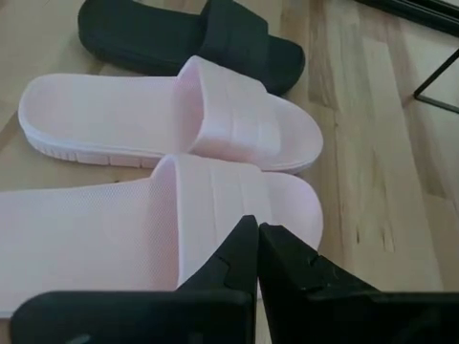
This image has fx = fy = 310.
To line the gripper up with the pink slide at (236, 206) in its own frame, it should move 0.2 inches to the left and 1.4 inches down.
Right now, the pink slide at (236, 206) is 3.7 inches from the gripper tips.
